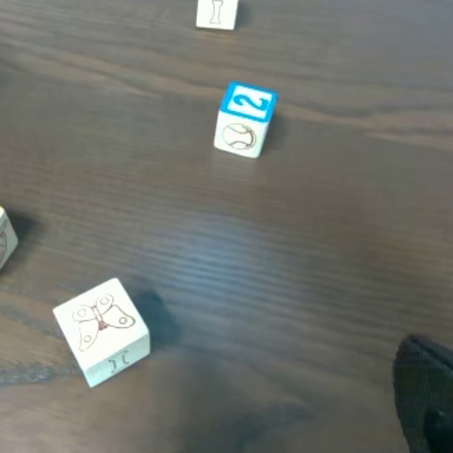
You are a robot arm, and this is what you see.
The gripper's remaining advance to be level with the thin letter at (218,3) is 306 millimeters.
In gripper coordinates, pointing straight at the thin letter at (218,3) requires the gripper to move up.
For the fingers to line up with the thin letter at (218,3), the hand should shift 35 millimeters to the right.
